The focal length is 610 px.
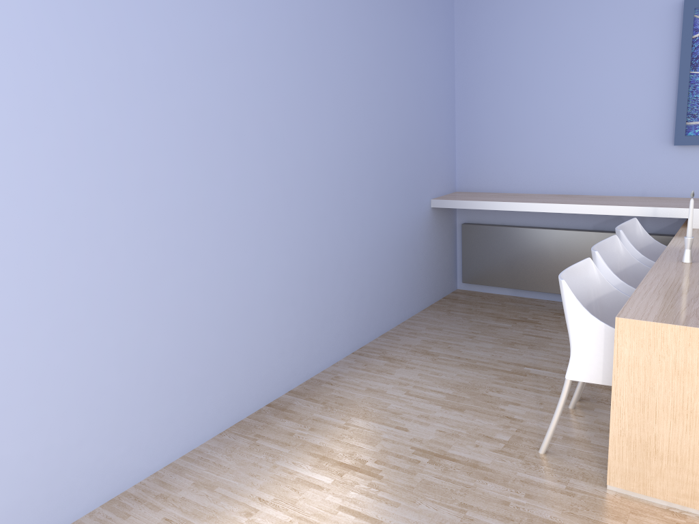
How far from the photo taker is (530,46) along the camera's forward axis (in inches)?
175

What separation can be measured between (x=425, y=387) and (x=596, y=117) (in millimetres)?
2359

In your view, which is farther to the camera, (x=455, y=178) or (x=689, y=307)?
(x=455, y=178)

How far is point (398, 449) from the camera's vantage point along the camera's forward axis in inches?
109

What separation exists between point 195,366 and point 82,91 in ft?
4.23

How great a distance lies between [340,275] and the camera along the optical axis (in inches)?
147

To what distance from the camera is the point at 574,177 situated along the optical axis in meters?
4.46

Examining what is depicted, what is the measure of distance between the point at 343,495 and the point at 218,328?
989 millimetres

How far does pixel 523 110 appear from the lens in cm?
457

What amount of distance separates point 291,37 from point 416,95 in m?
1.40

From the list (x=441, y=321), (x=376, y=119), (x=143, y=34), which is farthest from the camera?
(x=441, y=321)

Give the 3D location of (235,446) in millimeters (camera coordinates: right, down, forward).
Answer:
(-541, 874, 2864)

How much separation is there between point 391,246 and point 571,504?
2.23m

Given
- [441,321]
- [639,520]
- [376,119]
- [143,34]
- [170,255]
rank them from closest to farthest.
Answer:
[639,520], [143,34], [170,255], [376,119], [441,321]

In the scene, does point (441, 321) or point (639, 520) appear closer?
point (639, 520)

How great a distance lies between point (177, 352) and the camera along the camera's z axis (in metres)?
2.72

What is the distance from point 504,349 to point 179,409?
2.07 meters

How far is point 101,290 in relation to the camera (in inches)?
93.8

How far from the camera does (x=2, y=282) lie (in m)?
2.07

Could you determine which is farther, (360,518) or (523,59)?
(523,59)

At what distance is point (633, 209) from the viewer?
3.86 metres

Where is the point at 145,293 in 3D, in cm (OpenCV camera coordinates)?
(-86, 13, 256)

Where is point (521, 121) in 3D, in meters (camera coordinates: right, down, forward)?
(1.31, -1.06, 4.59)
